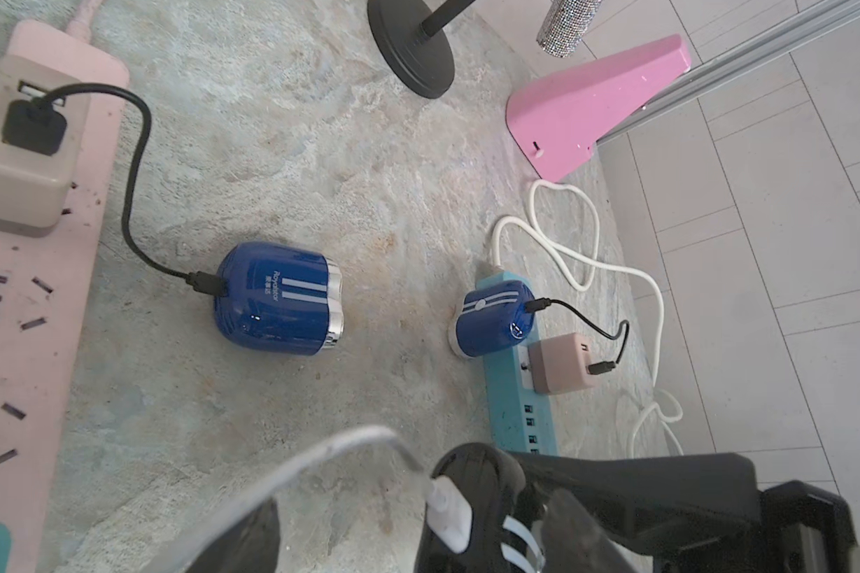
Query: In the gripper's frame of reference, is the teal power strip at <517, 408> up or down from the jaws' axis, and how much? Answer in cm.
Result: down by 19.9
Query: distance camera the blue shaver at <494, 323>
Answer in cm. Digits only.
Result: 35.8
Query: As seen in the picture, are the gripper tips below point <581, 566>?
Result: no
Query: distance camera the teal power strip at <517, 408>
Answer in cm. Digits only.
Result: 38.4
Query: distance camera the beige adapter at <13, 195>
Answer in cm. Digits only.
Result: 15.2
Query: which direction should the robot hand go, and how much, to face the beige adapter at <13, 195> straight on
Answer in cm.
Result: left by 12.9 and up by 3.2
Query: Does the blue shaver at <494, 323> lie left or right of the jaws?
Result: right
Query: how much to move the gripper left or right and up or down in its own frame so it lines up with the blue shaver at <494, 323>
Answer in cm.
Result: right by 6.3 and down by 12.7
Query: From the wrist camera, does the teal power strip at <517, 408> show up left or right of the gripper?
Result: right
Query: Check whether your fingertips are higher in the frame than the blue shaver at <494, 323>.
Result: no
